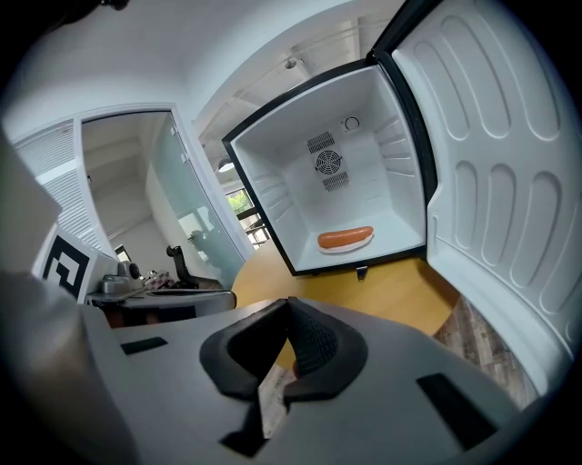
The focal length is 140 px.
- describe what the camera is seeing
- A wrist view with dark gripper jaws in front of an open mini fridge on a wooden-looking table, with a sausage-like item on a white dish inside and an office-like room to the left.
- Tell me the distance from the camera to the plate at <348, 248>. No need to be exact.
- around 38 cm
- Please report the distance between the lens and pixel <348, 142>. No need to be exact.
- around 39 cm
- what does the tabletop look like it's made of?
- It looks like light yellowish wood or a wood-look laminate.
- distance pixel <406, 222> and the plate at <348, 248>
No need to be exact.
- around 20 cm
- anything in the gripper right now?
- No, the jaws look empty and aren't touching anything.
